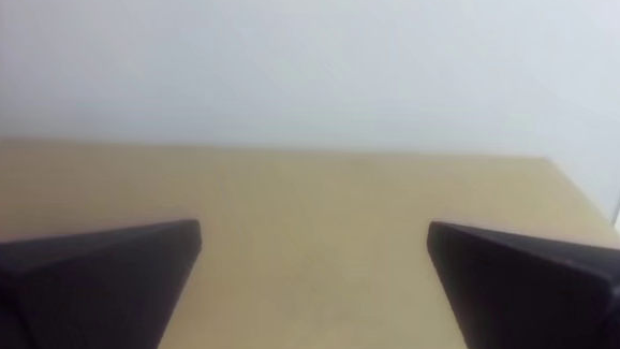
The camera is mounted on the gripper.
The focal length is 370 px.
Say whether the surface at column 442, row 264 is located less than 7 cm from the camera that shot this.
no
How far away from the viewer does the surface at column 130, row 114 sit? Measure in centimetres. Tell me briefly.
About 76.2 cm from the camera.
what is distance of the surface at column 80, row 200 to the camera
Measure in centimetres. Tell me briefly.
About 44.0 cm from the camera.
